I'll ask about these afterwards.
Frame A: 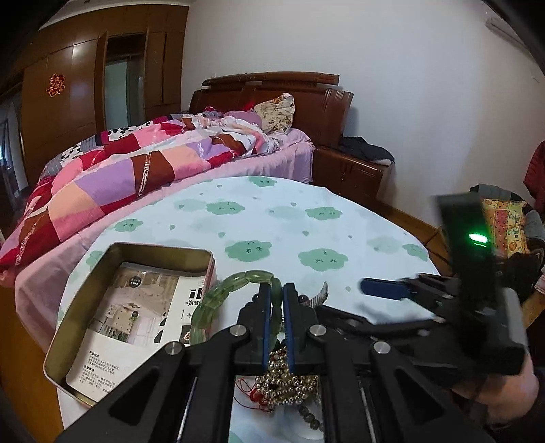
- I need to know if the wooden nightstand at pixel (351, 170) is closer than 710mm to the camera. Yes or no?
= No.
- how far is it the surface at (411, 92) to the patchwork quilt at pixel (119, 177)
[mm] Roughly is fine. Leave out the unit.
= 1895
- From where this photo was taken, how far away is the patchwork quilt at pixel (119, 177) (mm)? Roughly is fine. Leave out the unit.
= 614
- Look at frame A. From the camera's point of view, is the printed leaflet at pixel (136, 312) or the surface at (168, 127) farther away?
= surface at (168, 127)
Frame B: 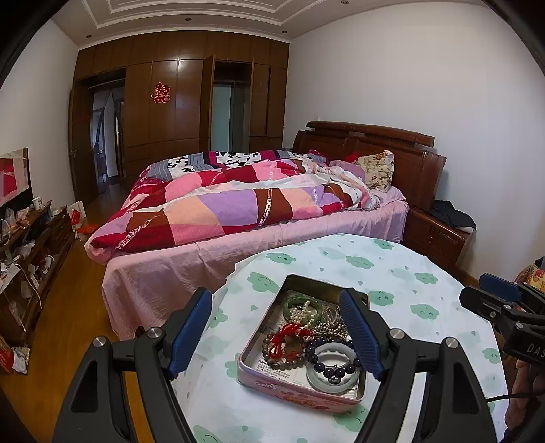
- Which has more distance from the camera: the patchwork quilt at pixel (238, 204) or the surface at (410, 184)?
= surface at (410, 184)
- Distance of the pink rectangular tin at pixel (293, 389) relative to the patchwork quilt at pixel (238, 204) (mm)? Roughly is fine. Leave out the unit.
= 792
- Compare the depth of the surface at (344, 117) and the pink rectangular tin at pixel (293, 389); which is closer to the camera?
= pink rectangular tin at pixel (293, 389)
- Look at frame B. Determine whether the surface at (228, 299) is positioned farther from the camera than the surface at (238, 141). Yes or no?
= No.
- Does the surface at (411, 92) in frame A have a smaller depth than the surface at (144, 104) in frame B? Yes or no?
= Yes.
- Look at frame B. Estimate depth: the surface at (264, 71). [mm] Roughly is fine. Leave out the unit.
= 2653
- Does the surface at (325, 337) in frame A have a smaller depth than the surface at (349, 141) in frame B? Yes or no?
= Yes.
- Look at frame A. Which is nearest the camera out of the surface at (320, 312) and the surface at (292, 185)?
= surface at (320, 312)
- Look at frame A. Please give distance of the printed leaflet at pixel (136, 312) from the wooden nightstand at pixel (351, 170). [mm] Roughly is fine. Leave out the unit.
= 1424
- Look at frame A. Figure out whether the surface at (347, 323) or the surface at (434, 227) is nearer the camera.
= surface at (347, 323)
